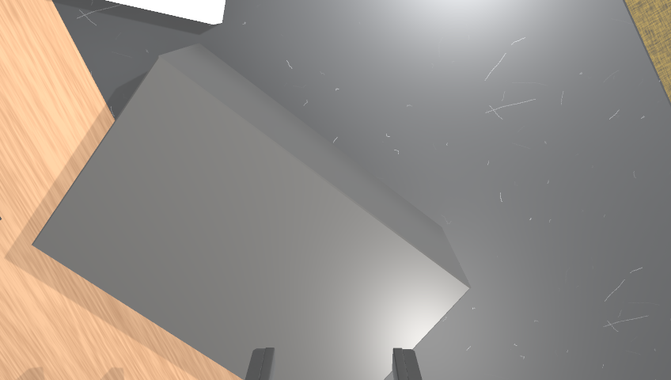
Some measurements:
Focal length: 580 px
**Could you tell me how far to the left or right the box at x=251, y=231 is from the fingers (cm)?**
Left by 4.5 cm.

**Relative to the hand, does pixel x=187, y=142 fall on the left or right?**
Left.

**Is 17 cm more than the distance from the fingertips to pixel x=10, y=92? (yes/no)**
No.

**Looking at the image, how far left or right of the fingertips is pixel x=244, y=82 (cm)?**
Left by 5.7 cm.

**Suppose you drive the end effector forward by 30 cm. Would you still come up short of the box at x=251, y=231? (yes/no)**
No.

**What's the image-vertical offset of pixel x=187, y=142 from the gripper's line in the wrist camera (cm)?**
Up by 0.5 cm.

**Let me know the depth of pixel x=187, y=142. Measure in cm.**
30.1 cm.

